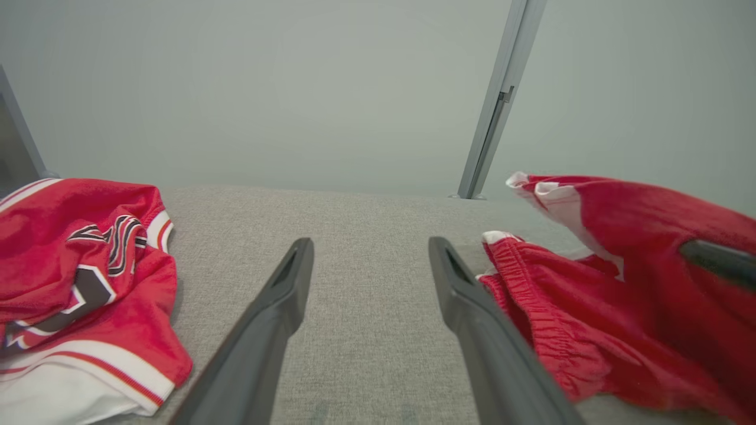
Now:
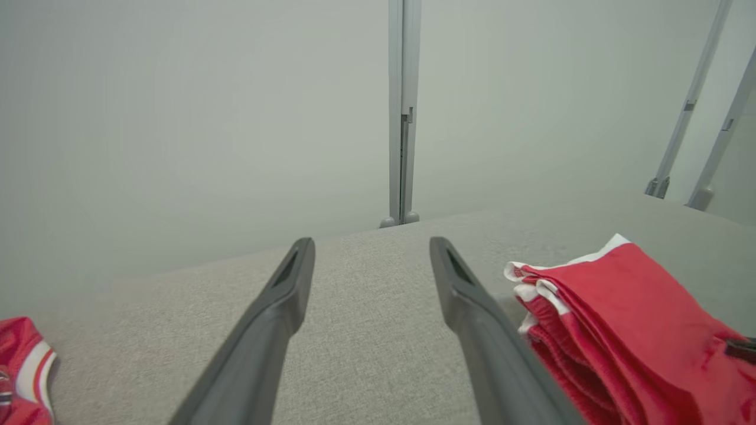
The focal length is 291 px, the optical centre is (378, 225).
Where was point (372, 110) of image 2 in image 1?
[472, 80]
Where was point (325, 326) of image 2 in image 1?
[406, 261]
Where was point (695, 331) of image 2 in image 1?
out of view
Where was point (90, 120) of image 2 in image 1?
[214, 38]
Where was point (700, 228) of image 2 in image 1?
out of view
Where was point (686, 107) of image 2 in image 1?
out of view
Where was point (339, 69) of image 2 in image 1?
[451, 32]
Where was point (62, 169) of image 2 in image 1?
[182, 79]
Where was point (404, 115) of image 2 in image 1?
[502, 94]
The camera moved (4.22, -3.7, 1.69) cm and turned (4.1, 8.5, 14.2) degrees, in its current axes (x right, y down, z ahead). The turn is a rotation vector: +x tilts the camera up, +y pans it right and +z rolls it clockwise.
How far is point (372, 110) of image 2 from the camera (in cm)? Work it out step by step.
In image 1: (472, 80)
Lens distortion: small
Corrected for the turn = (472, 80) rotated by (-4.1, -8.5, -14.2) degrees = (391, 96)
Parallax in x = 391 − 372 = 19 px
Pixels from centre = 391 − 378 = 13 px
Depth = (focal length × move right − pixels from centre × move ahead) / parallax = (291 × 4.22 − 13 × 1.69) / 19 = (1228.02 − 21.97) / 19 = 1206.05 / 19 = 63.5 cm
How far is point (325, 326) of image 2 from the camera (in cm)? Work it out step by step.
In image 1: (406, 261)
Lens distortion: small
Corrected for the turn = (406, 261) rotated by (-4.1, -8.5, -14.2) degrees = (374, 279)
Parallax in x = 374 − 325 = 49 px
Pixels from centre = 374 − 378 = -4 px
Depth = (focal length × move right − pixels from centre × move ahead) / parallax = (291 × 4.22 − (-4) × 1.69) / 49 = (1228.02 − (-6.76)) / 49 = 1234.78 / 49 = 25.2 cm
